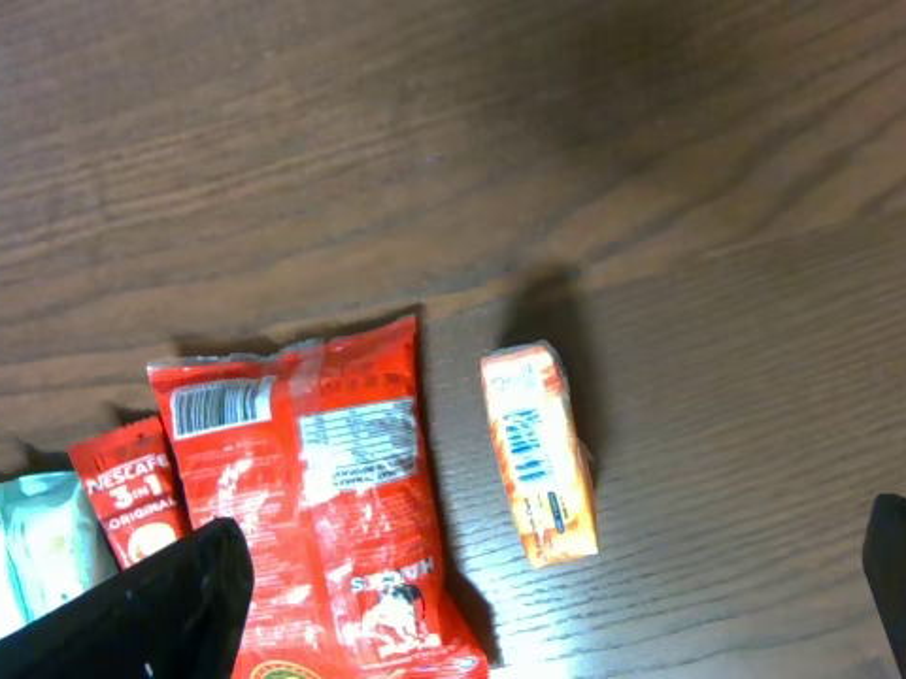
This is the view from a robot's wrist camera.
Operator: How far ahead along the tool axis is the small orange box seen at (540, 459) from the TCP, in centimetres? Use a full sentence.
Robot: In the gripper's forward direction, the gap from the tips to the small orange box seen at (540, 459) measures 10.0 cm.
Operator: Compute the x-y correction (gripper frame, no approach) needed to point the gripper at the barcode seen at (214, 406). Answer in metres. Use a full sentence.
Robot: The alignment correction needed for the barcode seen at (214, 406) in gripper coordinates is 0.128 m to the left and 0.052 m down.
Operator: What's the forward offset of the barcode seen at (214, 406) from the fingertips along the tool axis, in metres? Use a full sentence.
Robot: The approach depth from the fingertips to the barcode seen at (214, 406) is about 0.132 m.
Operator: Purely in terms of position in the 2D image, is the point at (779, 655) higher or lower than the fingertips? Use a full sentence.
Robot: In the 2D image, the point at (779, 655) appears lower than the fingertips.
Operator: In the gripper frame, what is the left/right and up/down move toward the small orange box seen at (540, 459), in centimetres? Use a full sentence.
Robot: The sideways and vertical offset from the gripper's axis to the small orange box seen at (540, 459) is 0.1 cm to the left and 5.3 cm down.
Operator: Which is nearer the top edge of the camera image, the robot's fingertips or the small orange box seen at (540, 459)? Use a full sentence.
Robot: The small orange box seen at (540, 459) is closer to the top edge than the robot's fingertips.
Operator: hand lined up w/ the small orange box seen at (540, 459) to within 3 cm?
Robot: No.
